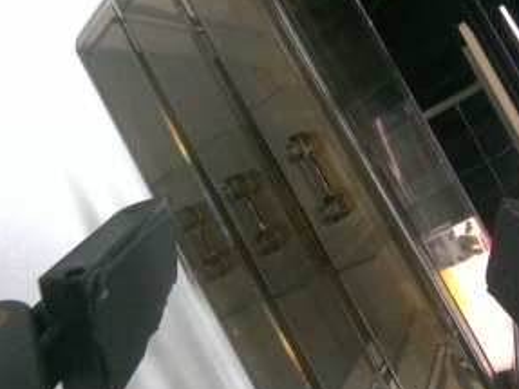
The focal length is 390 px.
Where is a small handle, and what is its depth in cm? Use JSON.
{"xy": [333, 208], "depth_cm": 14.8}
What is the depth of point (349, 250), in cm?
15.0
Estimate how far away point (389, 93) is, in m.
0.250
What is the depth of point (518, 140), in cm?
105.5
